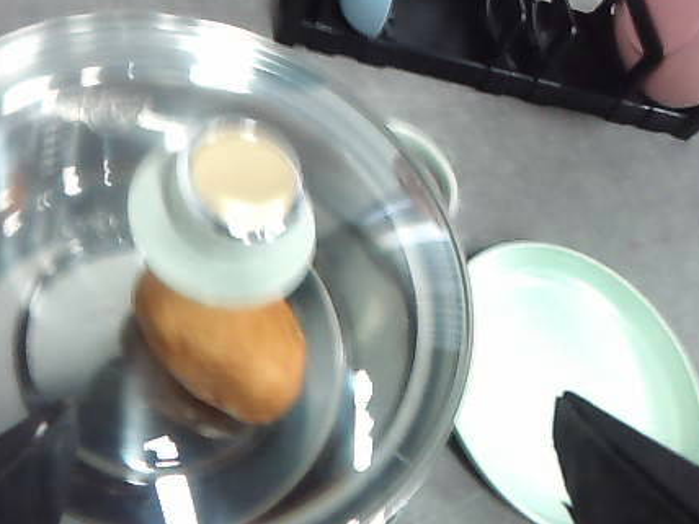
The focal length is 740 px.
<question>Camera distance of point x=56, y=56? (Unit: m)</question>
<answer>Roughly 0.317 m</answer>
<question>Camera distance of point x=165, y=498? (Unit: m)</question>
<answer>Roughly 0.351 m</answer>
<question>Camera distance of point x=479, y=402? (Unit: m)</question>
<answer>Roughly 0.484 m</answer>
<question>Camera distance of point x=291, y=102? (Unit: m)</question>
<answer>Roughly 0.370 m</answer>
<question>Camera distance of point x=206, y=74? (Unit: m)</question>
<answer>Roughly 0.360 m</answer>
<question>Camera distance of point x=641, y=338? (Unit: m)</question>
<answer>Roughly 0.551 m</answer>
